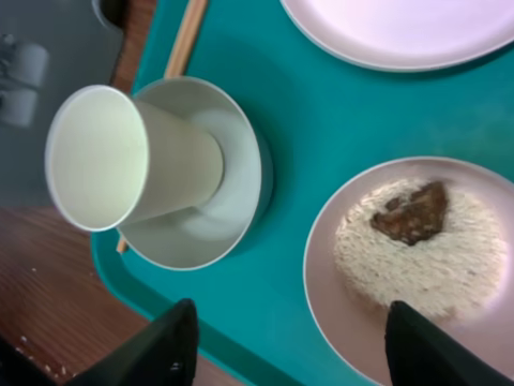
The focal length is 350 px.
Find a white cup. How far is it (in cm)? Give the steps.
Pixel: (135, 166)
Edge pixels: (102, 230), (155, 107)
Size in the image = √((155 − 102)² + (230 − 107)²) = 134 px
True size ≈ 7.0 cm
Depth = focal length × true size / size in the image = 350 × 7.0 / 134 = 18.3 cm
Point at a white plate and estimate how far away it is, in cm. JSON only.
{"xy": [392, 35], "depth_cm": 20.2}
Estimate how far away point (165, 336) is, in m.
0.072
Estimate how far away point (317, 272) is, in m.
0.193
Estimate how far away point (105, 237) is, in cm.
29.0
